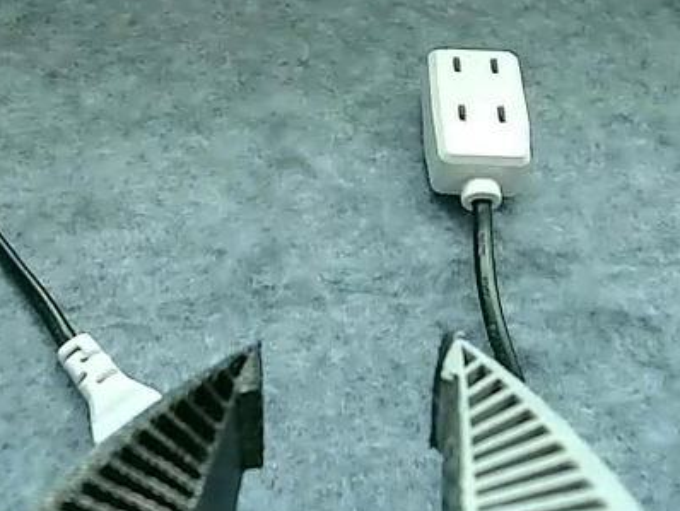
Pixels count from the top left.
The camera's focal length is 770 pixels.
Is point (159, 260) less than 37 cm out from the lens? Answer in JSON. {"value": true}
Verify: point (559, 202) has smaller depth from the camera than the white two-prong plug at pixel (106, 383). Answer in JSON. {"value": false}
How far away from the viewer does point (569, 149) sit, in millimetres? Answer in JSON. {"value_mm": 261}
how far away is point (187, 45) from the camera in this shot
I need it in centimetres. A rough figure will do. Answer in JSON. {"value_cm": 27}
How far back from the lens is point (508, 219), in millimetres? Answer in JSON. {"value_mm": 240}
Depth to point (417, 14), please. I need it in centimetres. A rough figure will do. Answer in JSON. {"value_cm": 29}
